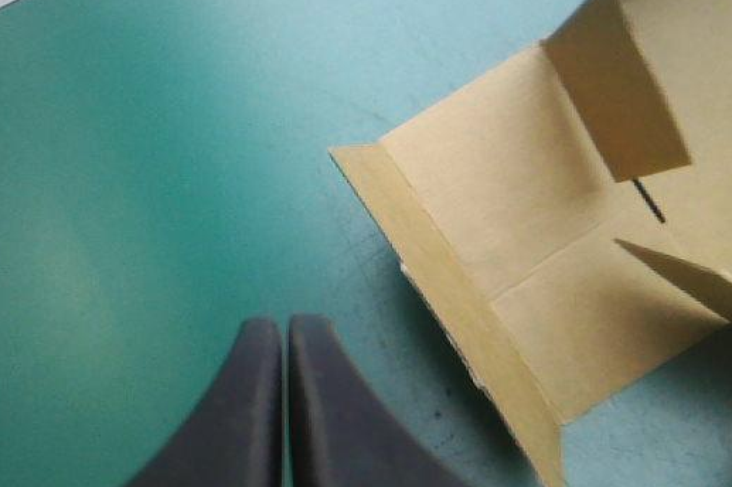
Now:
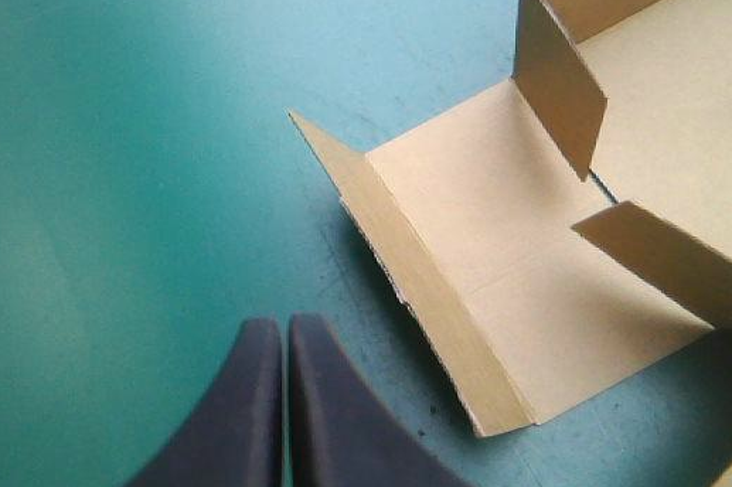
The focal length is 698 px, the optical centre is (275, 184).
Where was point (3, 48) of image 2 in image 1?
[31, 59]
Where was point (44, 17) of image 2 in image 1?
[69, 28]
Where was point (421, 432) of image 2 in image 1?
[440, 419]
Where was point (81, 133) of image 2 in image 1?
[107, 138]
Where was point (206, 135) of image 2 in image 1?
[227, 137]
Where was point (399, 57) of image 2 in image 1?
[413, 57]
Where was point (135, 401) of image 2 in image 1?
[165, 393]
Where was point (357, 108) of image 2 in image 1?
[373, 108]
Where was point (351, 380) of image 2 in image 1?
on the gripper
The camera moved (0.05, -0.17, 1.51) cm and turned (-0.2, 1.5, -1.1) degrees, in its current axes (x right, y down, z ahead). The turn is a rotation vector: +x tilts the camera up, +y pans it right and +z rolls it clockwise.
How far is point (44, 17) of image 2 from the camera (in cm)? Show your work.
Match in image 1: (69, 28)
Lens distortion: small
Without the rotation = (69, 28) rotated by (0.2, -1.5, 1.1) degrees = (52, 20)
Parallax in x = 52 - 44 = 8 px, too small to triangulate
Depth ≈ 51.9 cm
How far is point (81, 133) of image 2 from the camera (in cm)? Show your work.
Match in image 1: (107, 138)
Lens distortion: small
Without the rotation = (107, 138) rotated by (0.2, -1.5, 1.1) degrees = (88, 132)
Parallax in x = 88 - 81 = 7 px, too small to triangulate
Depth ≈ 47.0 cm
